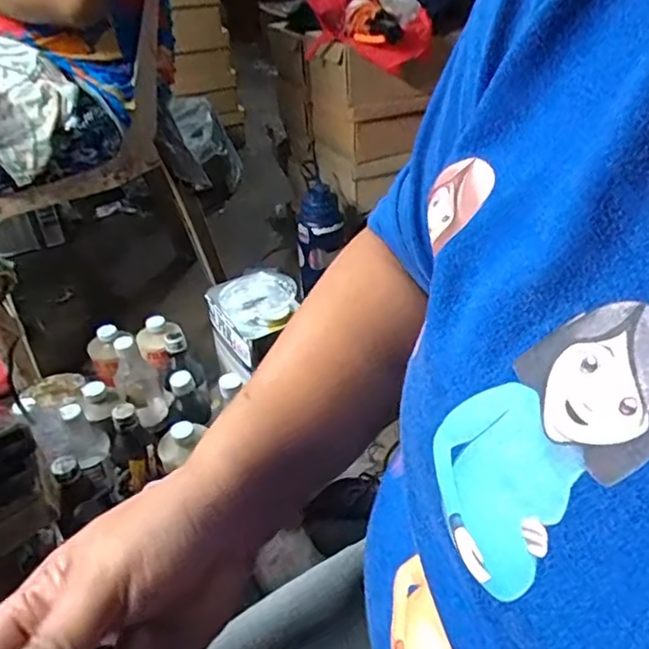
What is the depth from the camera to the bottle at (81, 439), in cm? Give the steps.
Opposite edges: (75, 402), (100, 459)
Physical span parallel to the image plane ≈ 8.3 cm
Span in pixels = √((100 - 75)² + (459 - 402)²) = 62 px
Focal length ≈ 600 px
Depth = focal length × physical span / span in pixels = 600 × 8.3 / 62 = 80.3 cm
